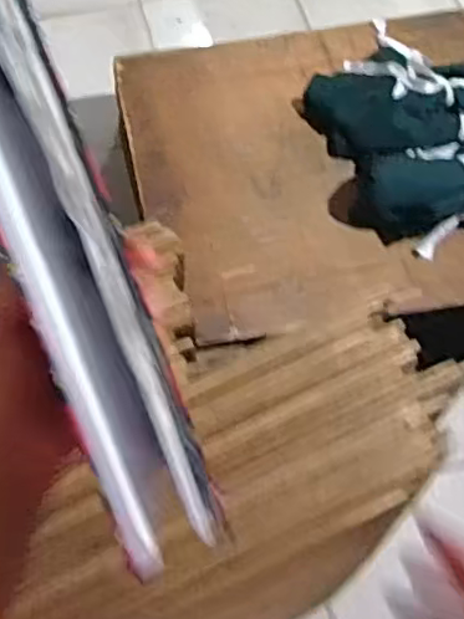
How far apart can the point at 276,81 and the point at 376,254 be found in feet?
1.30

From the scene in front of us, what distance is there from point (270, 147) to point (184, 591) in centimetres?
91.8

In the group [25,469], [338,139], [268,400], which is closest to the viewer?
[25,469]

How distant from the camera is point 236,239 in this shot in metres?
1.31

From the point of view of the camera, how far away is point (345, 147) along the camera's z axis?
54.32 inches

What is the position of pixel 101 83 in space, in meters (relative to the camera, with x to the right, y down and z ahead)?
(-0.290, -0.507, 1.504)

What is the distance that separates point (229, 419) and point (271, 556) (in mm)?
112

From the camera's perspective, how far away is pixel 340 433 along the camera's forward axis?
2.293ft

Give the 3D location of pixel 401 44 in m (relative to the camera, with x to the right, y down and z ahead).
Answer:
(0.347, -0.548, 1.442)

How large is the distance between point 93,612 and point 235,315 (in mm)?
686

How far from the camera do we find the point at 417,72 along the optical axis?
4.372ft

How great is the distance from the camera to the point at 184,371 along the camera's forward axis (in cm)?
68.1

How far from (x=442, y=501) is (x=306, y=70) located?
2.925 ft

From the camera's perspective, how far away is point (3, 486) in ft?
1.27

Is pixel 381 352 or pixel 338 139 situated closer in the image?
pixel 381 352

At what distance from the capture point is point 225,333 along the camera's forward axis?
1.25 m

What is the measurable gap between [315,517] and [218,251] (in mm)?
680

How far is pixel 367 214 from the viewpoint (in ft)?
4.42

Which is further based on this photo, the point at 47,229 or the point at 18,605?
the point at 18,605

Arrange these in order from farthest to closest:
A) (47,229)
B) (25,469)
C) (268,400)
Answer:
(268,400), (25,469), (47,229)

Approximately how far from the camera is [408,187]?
130.3cm

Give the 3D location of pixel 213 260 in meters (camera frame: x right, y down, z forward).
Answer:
(-0.036, -0.093, 1.287)
